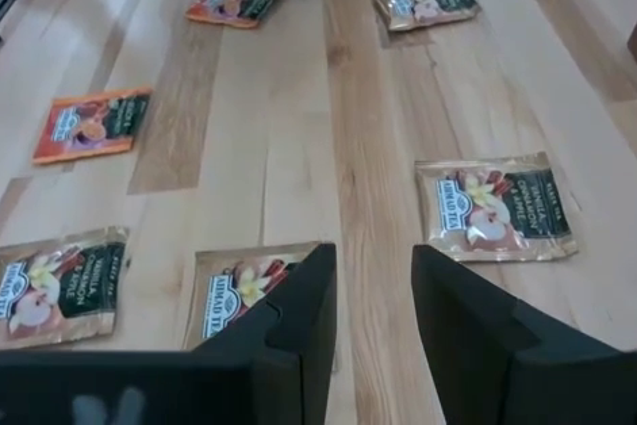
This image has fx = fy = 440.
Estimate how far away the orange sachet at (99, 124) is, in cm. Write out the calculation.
Real span ≈ 7.3 cm
Opposite edges: (42, 132), (140, 119)
Span in pixels = √((140 - 42)² + (132 - 119)²) = 99 px
Depth = focal length × real span / span in pixels = 440 × 7.3 / 99 = 32.4 cm
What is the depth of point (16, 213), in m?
0.276
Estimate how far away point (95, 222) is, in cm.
26.5
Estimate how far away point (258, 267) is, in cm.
23.0
